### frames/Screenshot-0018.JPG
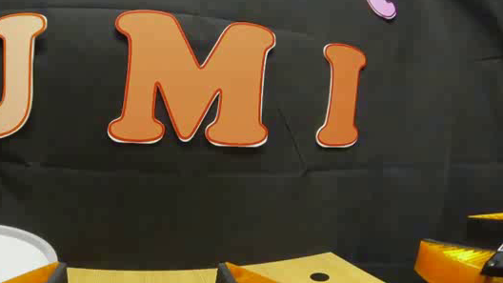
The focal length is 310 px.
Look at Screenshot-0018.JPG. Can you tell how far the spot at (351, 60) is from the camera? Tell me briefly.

820 mm.

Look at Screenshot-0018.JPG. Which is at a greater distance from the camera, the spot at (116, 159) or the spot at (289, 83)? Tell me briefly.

Farther: the spot at (289, 83)

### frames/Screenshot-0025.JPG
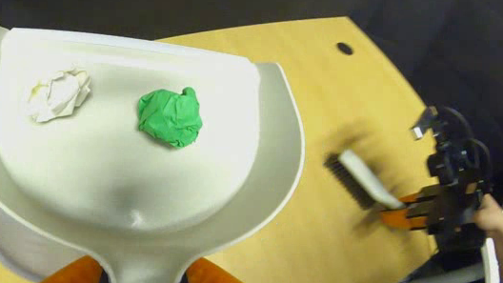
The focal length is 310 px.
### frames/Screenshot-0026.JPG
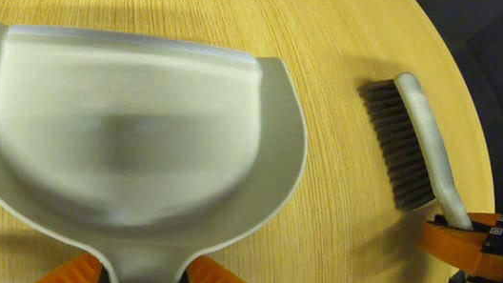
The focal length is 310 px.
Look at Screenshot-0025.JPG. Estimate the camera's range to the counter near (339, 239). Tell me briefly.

About 484 mm from the camera.

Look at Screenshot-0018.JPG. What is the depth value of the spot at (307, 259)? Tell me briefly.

Maybe 860 mm.

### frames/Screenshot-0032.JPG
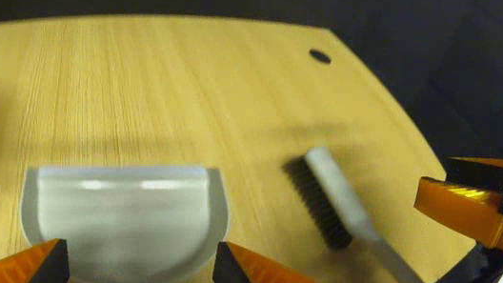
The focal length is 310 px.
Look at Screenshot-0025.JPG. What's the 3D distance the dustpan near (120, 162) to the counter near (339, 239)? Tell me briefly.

Around 436 mm.

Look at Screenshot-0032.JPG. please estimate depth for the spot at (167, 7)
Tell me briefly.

Maybe 465 mm.

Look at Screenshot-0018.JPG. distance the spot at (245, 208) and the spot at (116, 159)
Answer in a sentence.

The distance is about 334 mm.

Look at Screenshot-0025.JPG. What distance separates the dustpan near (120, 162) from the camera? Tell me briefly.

Maybe 155 mm.

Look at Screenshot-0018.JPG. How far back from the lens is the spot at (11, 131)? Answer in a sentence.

It's 487 mm away.

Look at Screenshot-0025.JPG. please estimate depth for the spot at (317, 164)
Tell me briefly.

560 mm.

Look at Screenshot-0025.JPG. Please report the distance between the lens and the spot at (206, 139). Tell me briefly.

Roughly 184 mm.

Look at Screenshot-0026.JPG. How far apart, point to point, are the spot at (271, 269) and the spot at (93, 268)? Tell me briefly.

Looks like 148 mm.

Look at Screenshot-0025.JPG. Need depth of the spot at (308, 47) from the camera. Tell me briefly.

About 742 mm.

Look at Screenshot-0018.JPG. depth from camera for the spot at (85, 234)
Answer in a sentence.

The camera is 584 mm from the spot at (85, 234).

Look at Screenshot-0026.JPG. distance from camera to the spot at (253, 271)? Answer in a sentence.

The spot at (253, 271) sits about 211 mm away.

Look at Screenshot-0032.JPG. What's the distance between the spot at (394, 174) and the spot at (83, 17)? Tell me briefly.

Straight line: 570 mm.

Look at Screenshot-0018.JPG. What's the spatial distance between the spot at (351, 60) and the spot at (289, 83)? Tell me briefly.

Around 237 mm.

